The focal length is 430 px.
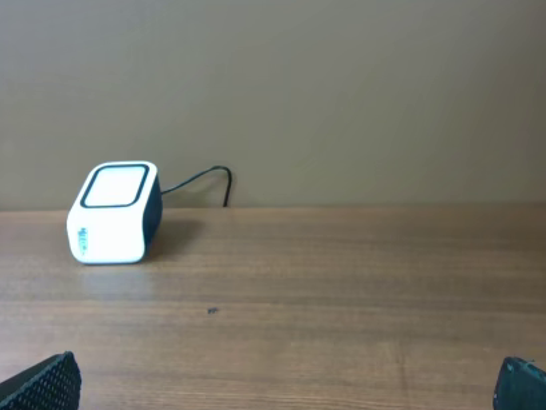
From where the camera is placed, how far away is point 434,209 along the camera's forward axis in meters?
0.60

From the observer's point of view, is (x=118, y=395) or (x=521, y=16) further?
(x=521, y=16)

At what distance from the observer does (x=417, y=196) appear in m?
0.61

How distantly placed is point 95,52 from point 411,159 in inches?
17.58

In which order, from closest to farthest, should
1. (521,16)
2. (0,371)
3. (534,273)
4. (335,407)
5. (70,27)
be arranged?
(335,407) → (0,371) → (534,273) → (521,16) → (70,27)

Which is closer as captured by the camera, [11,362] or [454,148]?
[11,362]

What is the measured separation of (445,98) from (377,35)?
12.0cm

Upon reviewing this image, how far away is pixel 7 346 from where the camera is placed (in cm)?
38.9

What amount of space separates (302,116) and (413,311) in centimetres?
30.1

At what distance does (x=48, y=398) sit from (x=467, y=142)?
59.2 cm

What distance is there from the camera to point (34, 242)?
0.58 meters

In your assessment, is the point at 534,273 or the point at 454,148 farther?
the point at 454,148

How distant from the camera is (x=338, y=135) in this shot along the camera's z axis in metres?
0.59

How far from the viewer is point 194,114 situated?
0.60 metres

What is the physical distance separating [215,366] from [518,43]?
0.51m

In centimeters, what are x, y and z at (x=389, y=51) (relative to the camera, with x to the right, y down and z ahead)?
(14.5, -19.1, 53.9)

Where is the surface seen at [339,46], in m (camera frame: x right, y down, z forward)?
(0.084, -0.198, 0.543)

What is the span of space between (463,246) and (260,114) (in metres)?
0.31

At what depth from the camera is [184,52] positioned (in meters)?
0.57

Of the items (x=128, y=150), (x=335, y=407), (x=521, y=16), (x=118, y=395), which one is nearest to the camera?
(x=335, y=407)

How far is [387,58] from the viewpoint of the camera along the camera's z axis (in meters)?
0.54

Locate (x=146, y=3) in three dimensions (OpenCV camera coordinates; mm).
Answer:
(-157, -250, 547)

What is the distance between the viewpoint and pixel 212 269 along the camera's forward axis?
19.26 inches
